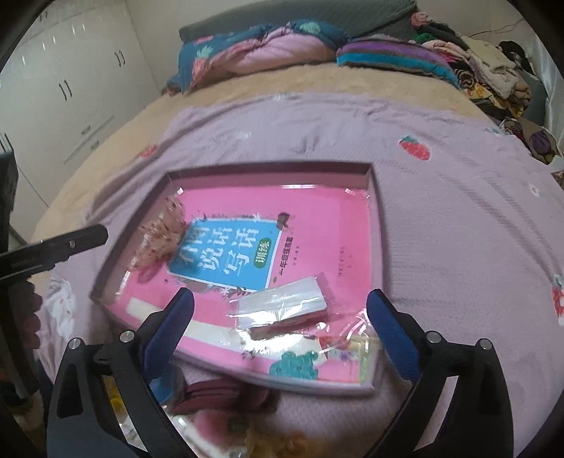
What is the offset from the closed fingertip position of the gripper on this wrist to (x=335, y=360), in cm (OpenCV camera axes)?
(4.2, 6.5, 1.4)

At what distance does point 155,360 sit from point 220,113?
57.0cm

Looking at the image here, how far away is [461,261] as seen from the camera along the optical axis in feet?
0.53

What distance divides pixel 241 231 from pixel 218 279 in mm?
60

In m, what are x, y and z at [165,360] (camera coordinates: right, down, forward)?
(-0.049, 0.056, 0.071)

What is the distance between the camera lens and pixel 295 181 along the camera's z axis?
0.27 meters

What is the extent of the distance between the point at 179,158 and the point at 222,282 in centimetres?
29.7

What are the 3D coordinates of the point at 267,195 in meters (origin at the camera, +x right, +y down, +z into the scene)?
(-0.017, -0.046, 0.274)

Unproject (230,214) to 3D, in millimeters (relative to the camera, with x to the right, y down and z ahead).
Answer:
(-62, -21, 264)

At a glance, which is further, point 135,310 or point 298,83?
point 298,83

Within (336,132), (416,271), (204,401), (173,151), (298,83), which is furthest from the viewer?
(298,83)

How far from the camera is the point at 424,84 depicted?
55.2 cm

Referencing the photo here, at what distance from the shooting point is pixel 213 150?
373 millimetres

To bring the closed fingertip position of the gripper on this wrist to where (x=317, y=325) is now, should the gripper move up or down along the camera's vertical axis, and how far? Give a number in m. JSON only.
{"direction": "down", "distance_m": 0.041}

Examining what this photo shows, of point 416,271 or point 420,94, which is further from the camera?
point 420,94

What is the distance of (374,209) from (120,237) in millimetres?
315

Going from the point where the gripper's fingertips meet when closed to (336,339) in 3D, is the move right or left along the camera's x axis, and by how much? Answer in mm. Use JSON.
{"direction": "right", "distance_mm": 44}

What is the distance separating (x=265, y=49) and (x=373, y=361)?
51.01 inches

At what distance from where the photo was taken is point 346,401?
0.12 m

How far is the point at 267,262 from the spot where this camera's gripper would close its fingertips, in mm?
81

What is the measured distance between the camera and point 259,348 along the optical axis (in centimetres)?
16.0

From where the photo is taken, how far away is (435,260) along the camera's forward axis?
0.17 meters

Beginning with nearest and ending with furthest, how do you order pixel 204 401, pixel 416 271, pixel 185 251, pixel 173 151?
1. pixel 204 401
2. pixel 416 271
3. pixel 185 251
4. pixel 173 151

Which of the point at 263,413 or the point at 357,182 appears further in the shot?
the point at 357,182

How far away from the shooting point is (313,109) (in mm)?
419

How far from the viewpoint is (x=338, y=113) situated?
39.2 cm

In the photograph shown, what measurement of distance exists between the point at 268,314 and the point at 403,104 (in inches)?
21.73
